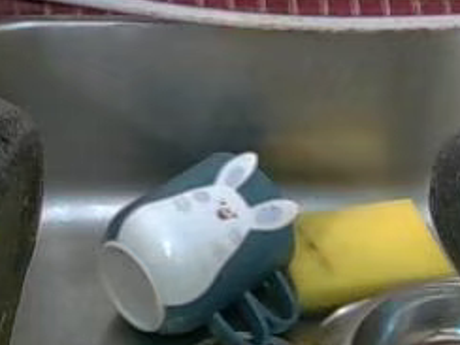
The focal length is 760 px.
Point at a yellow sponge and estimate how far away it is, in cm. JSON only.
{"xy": [357, 251], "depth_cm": 46.0}
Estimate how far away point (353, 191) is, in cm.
51.0
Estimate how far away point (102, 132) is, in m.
0.490
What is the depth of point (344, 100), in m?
0.483
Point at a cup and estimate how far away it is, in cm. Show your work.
Position in the image: (197, 255)
Edge pixels: (100, 253), (291, 253)
Size in the image = 291 - 100 = 191 px
Actual size ~ 11.0 cm
Depth = focal length * actual size / size in the image = 760 * 11.0 / 191 = 43.8 cm
